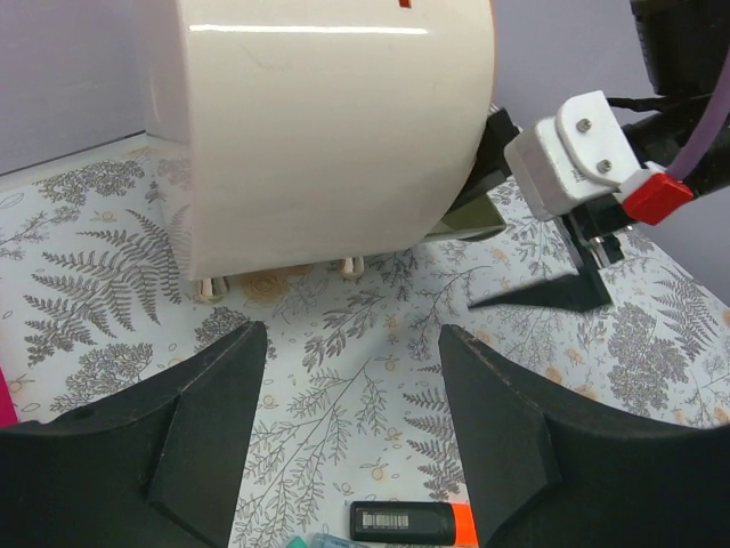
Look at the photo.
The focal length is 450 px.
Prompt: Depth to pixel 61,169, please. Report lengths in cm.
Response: 37.7

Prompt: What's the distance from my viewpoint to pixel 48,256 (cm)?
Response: 33.3

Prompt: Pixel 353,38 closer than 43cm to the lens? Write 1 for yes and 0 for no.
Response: 1

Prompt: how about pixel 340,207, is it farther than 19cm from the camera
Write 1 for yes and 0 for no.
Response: 1

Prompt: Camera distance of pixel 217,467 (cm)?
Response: 10.0

